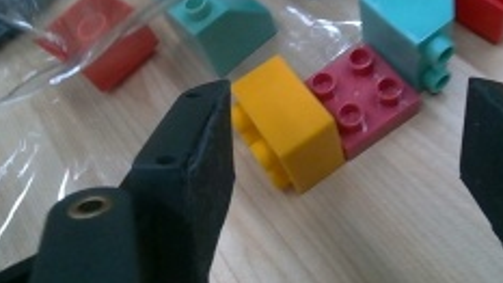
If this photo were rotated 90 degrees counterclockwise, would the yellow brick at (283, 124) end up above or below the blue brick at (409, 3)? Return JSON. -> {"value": "below"}
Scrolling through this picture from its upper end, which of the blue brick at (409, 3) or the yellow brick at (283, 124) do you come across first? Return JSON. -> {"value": "the blue brick"}
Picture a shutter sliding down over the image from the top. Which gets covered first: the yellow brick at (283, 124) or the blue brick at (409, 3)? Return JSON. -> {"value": "the blue brick"}
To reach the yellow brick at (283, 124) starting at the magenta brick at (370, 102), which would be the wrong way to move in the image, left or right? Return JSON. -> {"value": "right"}
